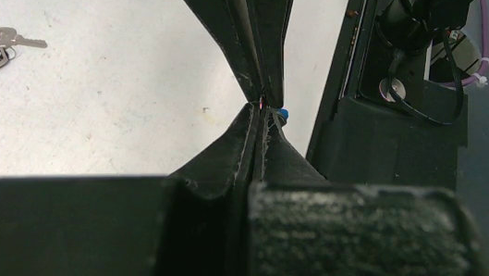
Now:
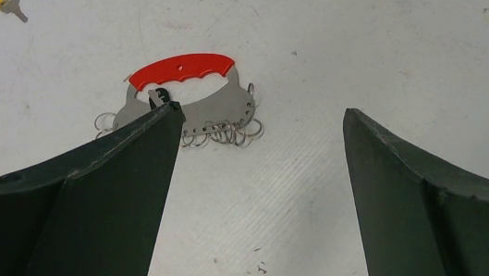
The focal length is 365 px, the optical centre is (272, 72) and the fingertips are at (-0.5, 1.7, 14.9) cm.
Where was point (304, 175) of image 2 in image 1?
out of view
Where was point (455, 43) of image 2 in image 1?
[182, 152]
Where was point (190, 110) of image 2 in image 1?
out of view
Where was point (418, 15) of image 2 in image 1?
[140, 132]
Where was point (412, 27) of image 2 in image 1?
[136, 148]
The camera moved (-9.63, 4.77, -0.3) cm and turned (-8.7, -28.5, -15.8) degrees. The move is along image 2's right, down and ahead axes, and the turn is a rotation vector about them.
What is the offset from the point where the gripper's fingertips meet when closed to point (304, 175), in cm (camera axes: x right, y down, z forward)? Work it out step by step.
In image 1: out of view, so can't triangulate
Depth by eye ~ 33.0 cm
Right of the camera = (x - centre x) * depth / focal length = (304 - 272) * 33.0 / 365 = 2.9 cm
Down from the camera = (y - centre y) * depth / focal length = (175 - 72) * 33.0 / 365 = 9.3 cm
From the fingertips = (right, down, depth) - fingertips = (2.9, 9.3, 33.0) - (-0.5, 1.7, 14.9) = (3.4, 7.6, 18.1) cm
Between the fingers? no
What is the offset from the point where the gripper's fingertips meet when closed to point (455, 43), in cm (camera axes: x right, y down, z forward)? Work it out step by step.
In image 1: (182, 152)
Lens distortion: small
With the camera's turn undone = (182, 152) rotated by (8.7, 28.5, 15.8) degrees = (355, 93)
Parallax in x = 355 - 455 = -100 px
Pixels from centre = 355 - 272 = 83 px
Depth = (focal length * move right - pixels from centre * move ahead) / parallax = (365 * (-9.63) - 83 * (-0.3)) / (-100) = (-3514.95 - (-24.9)) / (-100) = -3490.05 / (-100) = 34.9 cm
Right of the camera ~ 17.6 cm
Down from the camera ~ -2.9 cm
From the fingertips = (right, down, depth) - fingertips = (17.6, -2.9, 34.9) - (-0.5, 1.7, 14.9) = (18.1, -4.6, 20.0) cm
Between the fingers? no
